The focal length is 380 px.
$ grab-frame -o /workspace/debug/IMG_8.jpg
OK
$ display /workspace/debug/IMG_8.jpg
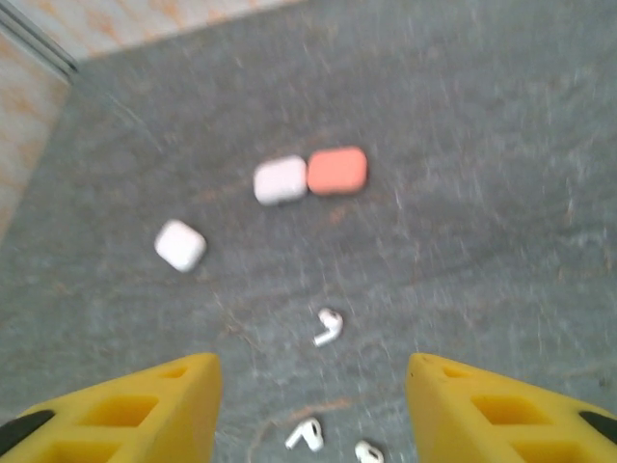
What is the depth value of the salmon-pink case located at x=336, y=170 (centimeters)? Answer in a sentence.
The salmon-pink case located at x=336, y=170 is at a depth of 36.8 centimeters.
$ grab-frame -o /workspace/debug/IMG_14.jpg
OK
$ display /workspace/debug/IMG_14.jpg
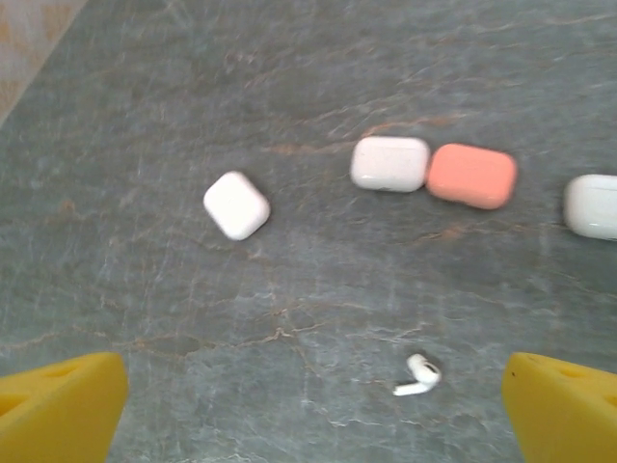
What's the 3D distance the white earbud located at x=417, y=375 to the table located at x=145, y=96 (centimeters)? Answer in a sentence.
The direct distance between the white earbud located at x=417, y=375 and the table located at x=145, y=96 works out to 39.3 centimeters.
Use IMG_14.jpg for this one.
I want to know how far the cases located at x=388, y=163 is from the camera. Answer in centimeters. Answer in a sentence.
Measured from the camera, the cases located at x=388, y=163 are 29.5 centimeters away.
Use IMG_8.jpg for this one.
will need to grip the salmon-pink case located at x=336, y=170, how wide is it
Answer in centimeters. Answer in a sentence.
Side to side, the width of the salmon-pink case located at x=336, y=170 is about 6.1 centimeters.
